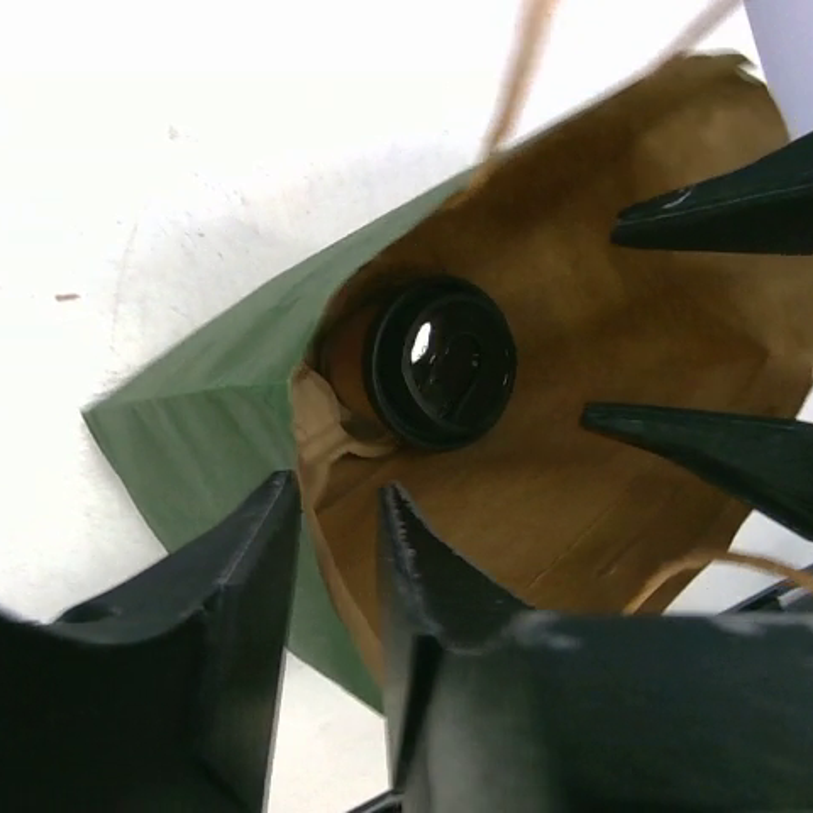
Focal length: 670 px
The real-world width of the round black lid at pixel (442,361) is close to 77 mm.
